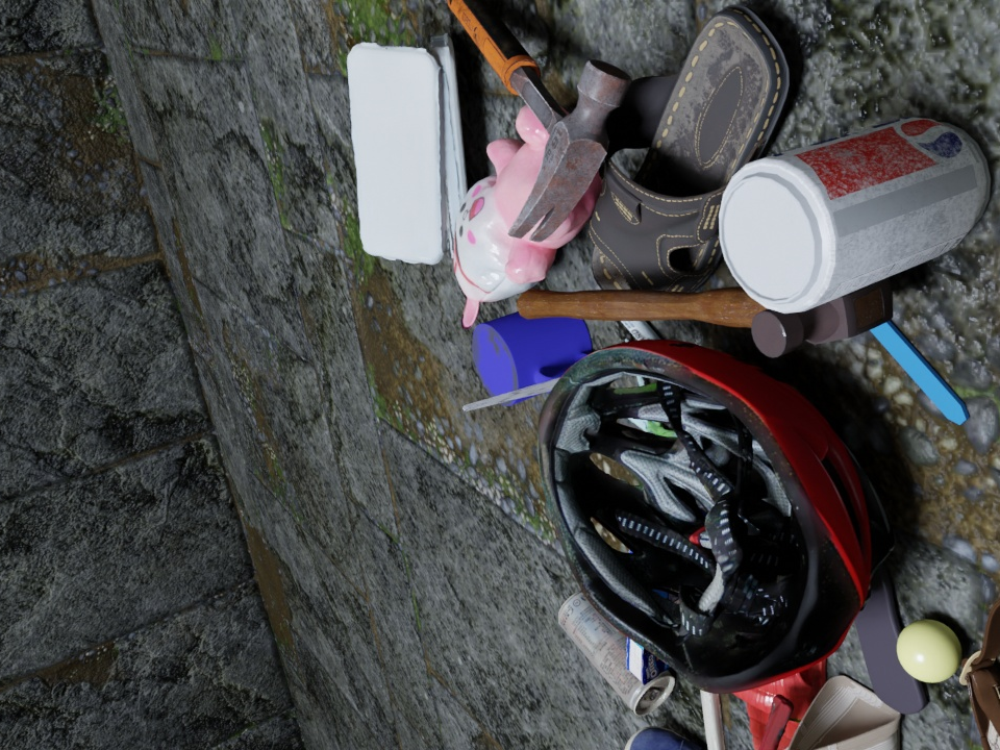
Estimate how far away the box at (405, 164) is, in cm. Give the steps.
Opposite edges: (399, 46), (418, 264)
Actual size ≈ 20.9 cm
Size in the image = √((418 - 399)² + (264 - 46)²) = 219 px
Focal length ≈ 960 px
Depth = focal length · actual size / size in the image = 960 · 20.9 / 219 = 91.6 cm
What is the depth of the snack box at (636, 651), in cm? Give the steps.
Opposite edges: (629, 522), (638, 679)
Actual size ≈ 13.8 cm
Size in the image = √((638 - 629)² + (679 - 522)²) = 157 px
Depth = focal length · actual size / size in the image = 960 · 13.8 / 157 = 84.4 cm
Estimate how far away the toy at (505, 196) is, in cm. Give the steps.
Opposite edges: (525, 106), (466, 328)
Actual size ≈ 20.1 cm
Size in the image = √((525 - 466)² + (328 - 106)²) = 230 px
Depth = focal length · actual size / size in the image = 960 · 20.1 / 230 = 83.9 cm
